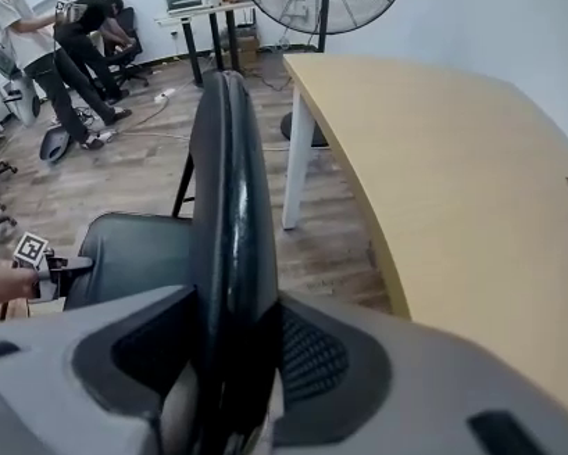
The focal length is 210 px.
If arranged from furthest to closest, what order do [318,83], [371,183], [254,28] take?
1. [254,28]
2. [318,83]
3. [371,183]

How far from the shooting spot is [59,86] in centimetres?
76.6

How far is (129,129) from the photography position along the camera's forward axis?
1.344m

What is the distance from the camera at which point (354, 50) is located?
1567 mm

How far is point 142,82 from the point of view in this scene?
5.842ft

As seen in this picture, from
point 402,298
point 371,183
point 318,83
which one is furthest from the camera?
point 318,83

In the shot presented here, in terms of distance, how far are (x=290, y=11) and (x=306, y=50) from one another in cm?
204.0

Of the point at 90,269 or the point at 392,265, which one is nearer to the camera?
the point at 392,265

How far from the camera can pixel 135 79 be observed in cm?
182.7

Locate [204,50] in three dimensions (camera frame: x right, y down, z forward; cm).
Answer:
(-96.5, -240.3, 208.7)

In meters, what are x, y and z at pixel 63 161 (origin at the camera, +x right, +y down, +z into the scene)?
(-1.869, -0.501, 1.115)

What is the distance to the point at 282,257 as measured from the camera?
99.4 centimetres

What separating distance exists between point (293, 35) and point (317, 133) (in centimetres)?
207.4

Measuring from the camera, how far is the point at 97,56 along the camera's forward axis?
1099 millimetres

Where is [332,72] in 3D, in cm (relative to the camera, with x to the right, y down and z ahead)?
(11.5, -30.7, 36.5)

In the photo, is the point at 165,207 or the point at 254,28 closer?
the point at 165,207

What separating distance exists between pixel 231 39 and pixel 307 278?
6.824 ft

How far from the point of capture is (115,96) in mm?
1517

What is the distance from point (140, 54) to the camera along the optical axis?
6.023 ft

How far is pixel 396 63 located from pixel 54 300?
106.0 centimetres

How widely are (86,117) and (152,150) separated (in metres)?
1.211

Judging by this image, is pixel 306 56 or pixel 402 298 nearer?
pixel 402 298

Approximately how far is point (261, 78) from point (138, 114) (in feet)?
4.309
